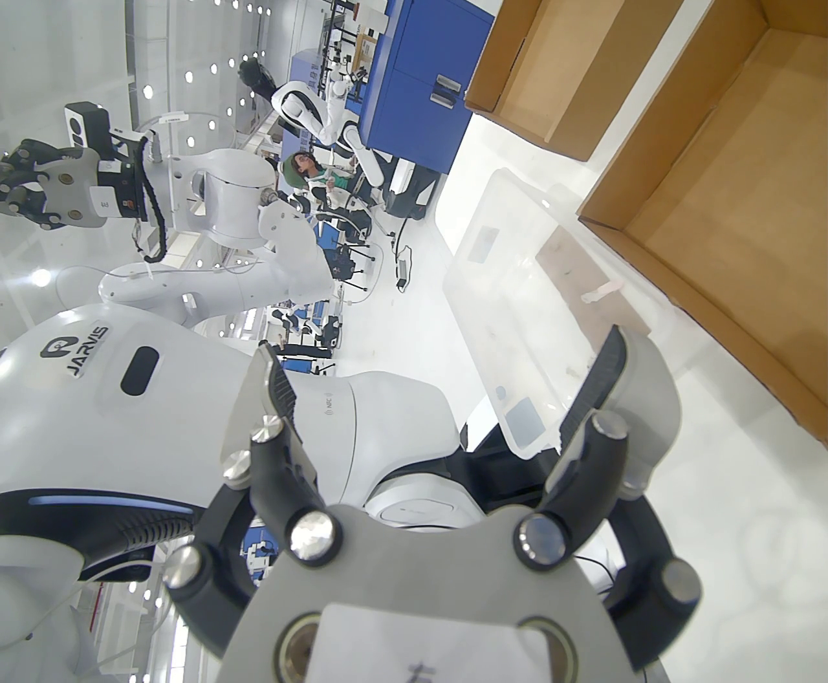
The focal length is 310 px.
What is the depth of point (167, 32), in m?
3.34
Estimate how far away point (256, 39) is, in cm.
479.2
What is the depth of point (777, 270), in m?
0.22
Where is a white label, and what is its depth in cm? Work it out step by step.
Pixel: (101, 195)
Edges: (100, 186), (108, 216)
Size in pixels = √((108 − 100)² + (216 − 186)²) = 31 px
Real size ≈ 2.9 cm
Distance from the camera = focal length × real size / size in pixels = 310 × 2.9 / 31 = 29.0 cm
